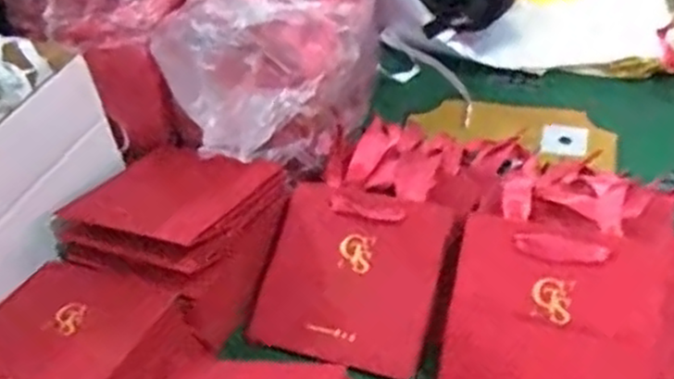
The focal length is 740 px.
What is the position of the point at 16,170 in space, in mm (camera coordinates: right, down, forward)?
(-253, -16, 590)

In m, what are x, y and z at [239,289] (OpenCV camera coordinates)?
(-0.079, 0.080, 0.602)

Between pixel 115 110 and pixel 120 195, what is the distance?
0.103 meters

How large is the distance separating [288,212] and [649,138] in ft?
1.351

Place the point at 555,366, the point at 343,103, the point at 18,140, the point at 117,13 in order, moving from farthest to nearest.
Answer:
the point at 343,103
the point at 117,13
the point at 18,140
the point at 555,366

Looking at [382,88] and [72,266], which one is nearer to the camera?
[72,266]

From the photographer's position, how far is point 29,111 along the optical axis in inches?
22.69

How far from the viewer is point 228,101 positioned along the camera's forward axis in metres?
0.564

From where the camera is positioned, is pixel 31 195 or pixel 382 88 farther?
pixel 382 88

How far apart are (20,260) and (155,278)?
124 mm

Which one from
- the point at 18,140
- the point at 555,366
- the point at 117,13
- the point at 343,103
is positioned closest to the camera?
the point at 555,366

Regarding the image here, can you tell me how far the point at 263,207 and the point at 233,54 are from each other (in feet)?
0.428

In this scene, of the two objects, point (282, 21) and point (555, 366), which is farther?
point (282, 21)

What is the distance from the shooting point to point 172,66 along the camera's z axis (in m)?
0.639

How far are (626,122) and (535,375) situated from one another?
37.3 cm

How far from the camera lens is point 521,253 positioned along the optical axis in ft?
1.740

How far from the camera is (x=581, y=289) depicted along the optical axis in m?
0.519

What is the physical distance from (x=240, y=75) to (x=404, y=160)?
0.518ft

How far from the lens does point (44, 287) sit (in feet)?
1.986

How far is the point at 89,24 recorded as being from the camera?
2.215ft

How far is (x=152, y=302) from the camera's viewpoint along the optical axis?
1.870 ft

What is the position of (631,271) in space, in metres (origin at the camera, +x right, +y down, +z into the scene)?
(0.204, 0.056, 0.510)

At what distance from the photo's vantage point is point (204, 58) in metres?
0.573
